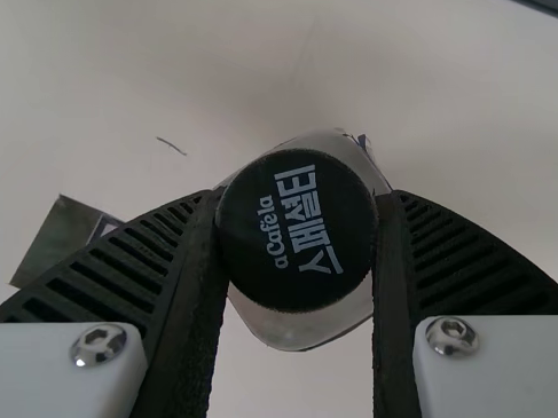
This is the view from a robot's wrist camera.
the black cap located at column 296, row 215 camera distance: 10.3 cm.
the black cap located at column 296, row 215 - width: 3.6 cm.
